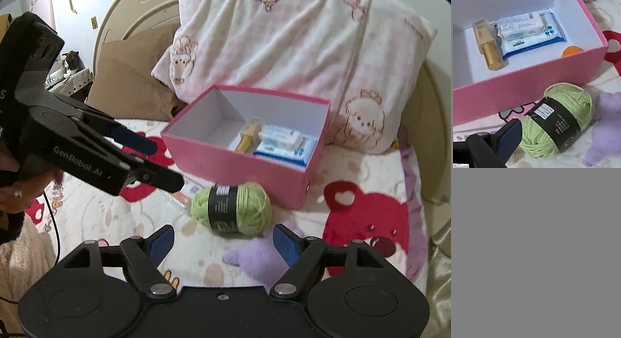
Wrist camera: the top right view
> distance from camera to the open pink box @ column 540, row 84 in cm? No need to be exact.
Approx. 32 centimetres.
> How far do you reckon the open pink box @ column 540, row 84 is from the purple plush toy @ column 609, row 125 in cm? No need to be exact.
Approx. 12 centimetres.
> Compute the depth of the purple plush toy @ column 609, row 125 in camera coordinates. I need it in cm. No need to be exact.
Approx. 31 centimetres.
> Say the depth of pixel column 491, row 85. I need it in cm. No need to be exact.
Approx. 27 centimetres.
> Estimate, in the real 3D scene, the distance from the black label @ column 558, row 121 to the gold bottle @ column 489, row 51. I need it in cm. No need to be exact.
Approx. 19 centimetres.
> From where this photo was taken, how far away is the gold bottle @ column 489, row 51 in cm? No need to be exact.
Approx. 38 centimetres.
